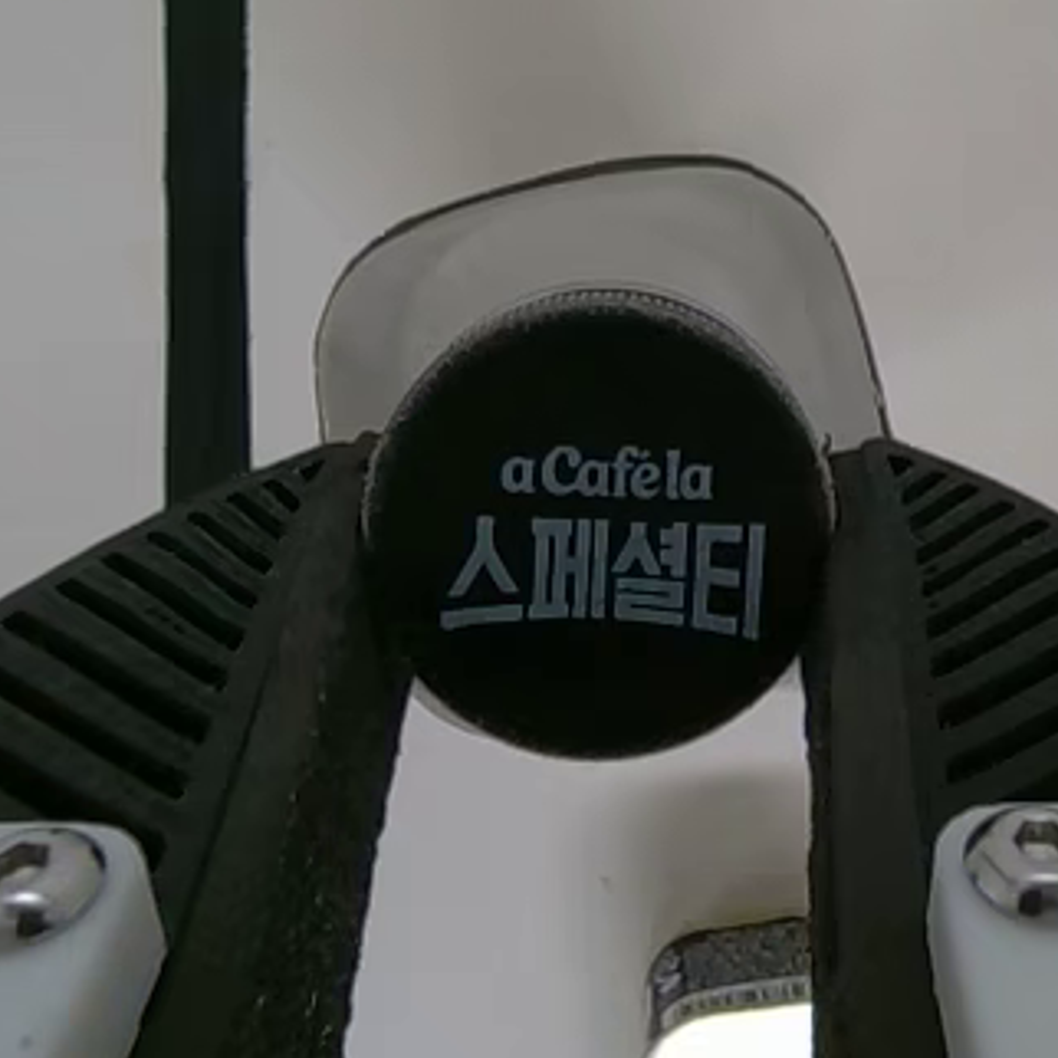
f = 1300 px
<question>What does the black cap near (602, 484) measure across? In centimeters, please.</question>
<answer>3.8 cm</answer>
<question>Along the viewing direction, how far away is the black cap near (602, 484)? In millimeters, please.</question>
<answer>105 mm</answer>
